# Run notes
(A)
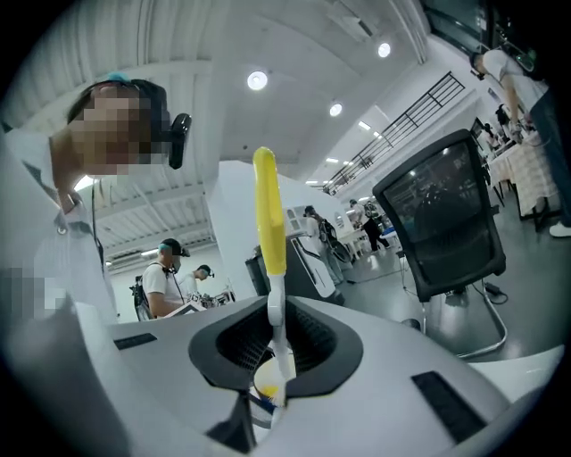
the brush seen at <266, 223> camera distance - 10 cm
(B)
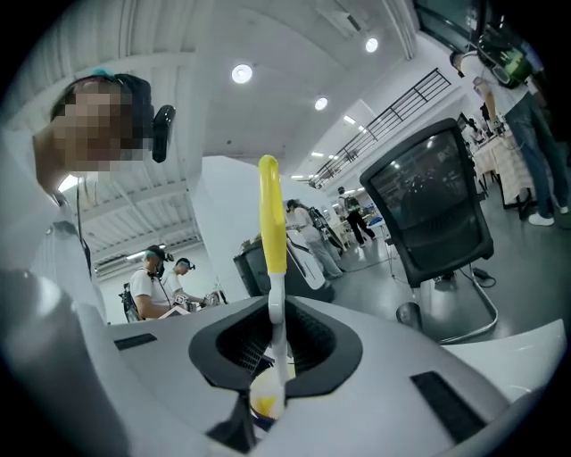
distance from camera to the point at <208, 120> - 281 cm
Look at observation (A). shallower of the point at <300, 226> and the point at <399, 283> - the point at <399, 283>
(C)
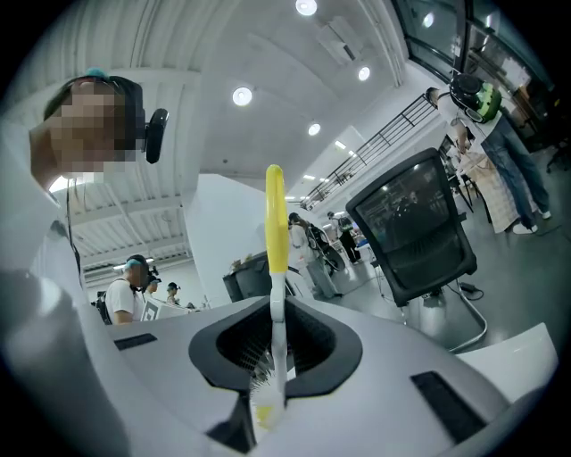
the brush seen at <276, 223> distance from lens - 10 cm
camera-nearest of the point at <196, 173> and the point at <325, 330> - the point at <325, 330>
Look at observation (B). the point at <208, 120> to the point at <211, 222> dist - 329 cm
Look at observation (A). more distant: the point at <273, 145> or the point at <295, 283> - the point at <273, 145>
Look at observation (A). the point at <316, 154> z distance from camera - 519 cm
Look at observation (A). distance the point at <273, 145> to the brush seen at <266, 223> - 532 cm
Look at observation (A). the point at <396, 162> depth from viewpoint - 342 cm
